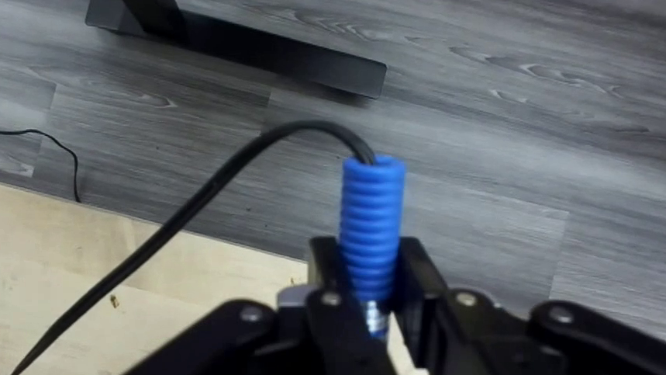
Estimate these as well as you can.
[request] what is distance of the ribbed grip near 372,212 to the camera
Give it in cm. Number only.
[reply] 15.5
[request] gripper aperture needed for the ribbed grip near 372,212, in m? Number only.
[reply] 0.016
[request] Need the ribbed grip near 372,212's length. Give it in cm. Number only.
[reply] 3.9
